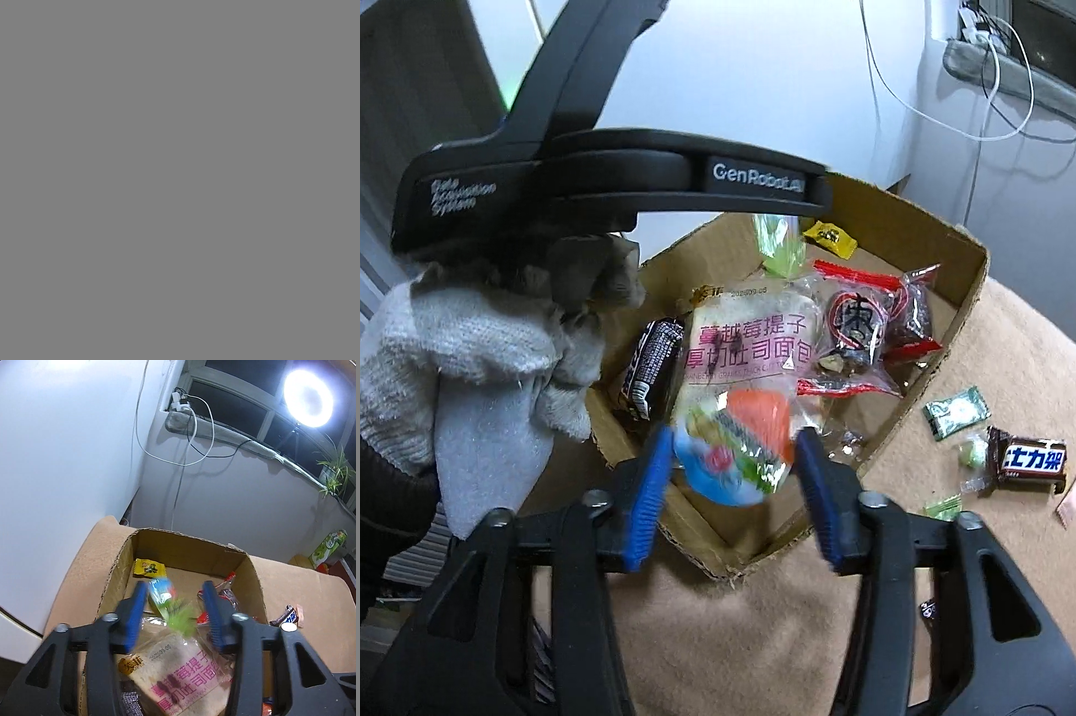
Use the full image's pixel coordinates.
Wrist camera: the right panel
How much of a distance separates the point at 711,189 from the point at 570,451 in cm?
20.4

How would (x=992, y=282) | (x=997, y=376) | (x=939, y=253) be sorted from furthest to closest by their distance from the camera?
(x=992, y=282) > (x=939, y=253) > (x=997, y=376)

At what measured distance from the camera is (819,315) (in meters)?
0.178

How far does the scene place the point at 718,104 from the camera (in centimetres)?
24.4

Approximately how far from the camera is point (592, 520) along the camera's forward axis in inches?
2.79

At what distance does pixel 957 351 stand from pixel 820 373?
5.27 inches

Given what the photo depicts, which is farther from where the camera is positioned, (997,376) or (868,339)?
(997,376)

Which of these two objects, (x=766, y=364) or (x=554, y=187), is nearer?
(x=554, y=187)

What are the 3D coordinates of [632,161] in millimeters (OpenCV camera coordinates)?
(-18, -41, 62)

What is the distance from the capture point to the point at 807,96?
0.956 ft

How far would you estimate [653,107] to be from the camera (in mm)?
213

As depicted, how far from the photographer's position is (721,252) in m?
0.244

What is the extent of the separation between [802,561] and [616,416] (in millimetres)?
145

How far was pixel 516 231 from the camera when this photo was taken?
61 mm

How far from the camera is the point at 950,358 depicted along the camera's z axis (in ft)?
0.665

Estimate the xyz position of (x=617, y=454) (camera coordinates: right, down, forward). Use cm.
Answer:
(-4.9, 4.7, 15.7)

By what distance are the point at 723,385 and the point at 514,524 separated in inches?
4.99
